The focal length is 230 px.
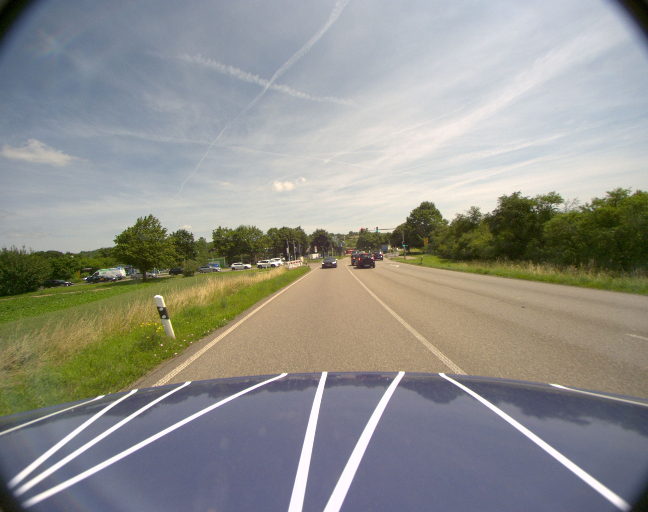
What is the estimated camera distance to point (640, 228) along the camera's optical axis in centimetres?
1327

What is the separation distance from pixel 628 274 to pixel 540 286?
9118 millimetres

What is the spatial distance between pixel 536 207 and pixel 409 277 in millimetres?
17093

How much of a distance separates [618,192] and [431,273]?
1218 centimetres

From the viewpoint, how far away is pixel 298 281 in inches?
613

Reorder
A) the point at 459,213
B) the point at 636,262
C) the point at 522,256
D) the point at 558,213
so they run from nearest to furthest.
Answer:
the point at 636,262, the point at 558,213, the point at 522,256, the point at 459,213

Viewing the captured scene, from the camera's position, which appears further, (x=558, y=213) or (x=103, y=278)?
(x=103, y=278)

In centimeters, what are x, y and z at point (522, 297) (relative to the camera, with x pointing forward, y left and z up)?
(754, -653, -129)

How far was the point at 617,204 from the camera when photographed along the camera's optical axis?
47.0 feet

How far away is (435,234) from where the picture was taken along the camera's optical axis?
5178cm

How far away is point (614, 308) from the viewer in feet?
19.5

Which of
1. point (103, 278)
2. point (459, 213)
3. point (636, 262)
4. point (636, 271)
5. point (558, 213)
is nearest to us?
point (636, 271)

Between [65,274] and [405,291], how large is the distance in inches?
2855

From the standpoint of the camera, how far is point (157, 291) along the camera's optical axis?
70.7ft

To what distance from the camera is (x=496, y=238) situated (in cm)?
2415

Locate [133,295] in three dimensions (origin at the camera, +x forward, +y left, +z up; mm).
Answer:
(21850, 18411, -3496)

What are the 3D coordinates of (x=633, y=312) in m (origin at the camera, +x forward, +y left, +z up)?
(5.50, -7.45, -1.30)

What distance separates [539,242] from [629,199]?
8.42 metres

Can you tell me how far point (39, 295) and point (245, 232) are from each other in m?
40.1

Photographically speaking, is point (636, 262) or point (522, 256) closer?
point (636, 262)

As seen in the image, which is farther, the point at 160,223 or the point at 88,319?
the point at 160,223

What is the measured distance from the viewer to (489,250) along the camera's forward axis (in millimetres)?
27367

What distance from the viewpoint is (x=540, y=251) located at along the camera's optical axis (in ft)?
62.2
